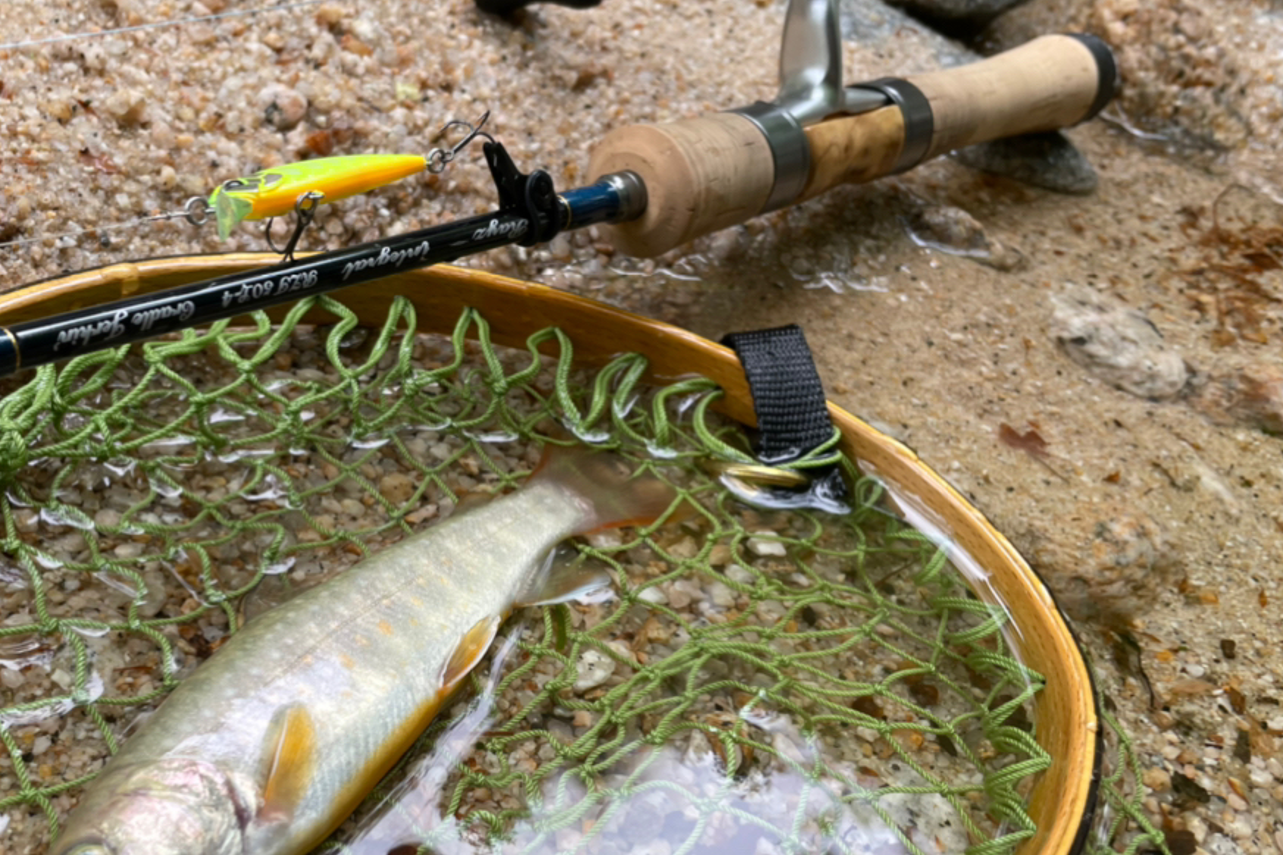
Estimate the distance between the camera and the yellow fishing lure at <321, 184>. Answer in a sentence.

Judging by eye, the yellow fishing lure at <321, 184> is 40.1 cm from the camera.

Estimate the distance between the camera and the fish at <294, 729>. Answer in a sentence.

In camera coordinates, the fish at <294, 729> has a depth of 34.3 cm.

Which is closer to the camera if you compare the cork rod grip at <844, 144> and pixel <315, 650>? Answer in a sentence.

Looking at the cork rod grip at <844, 144> and pixel <315, 650>, the camera sits closer to pixel <315, 650>.

